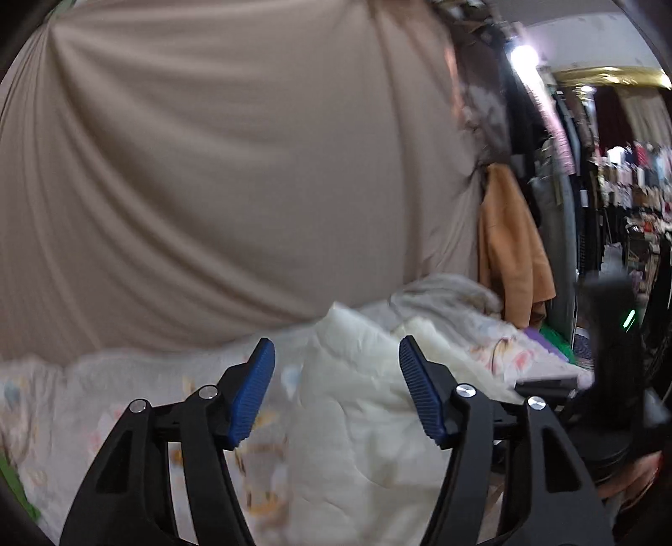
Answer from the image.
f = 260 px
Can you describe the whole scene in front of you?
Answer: My two gripper fingers with blue ribbed pads are in front of a white quilted item lying on pale patterned fabric. A large beige cloth hangs behind it, and on the right there are racks of hanging clothes under bright lights. Another black device with a small green light is visible at the right side.
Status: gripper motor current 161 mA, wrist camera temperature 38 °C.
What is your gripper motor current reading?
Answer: 161 mA
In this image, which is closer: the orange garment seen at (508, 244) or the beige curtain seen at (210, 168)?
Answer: beige curtain
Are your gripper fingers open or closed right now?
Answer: Open
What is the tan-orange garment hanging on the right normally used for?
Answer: It is normally worn on the body as clothing, often to keep warm.
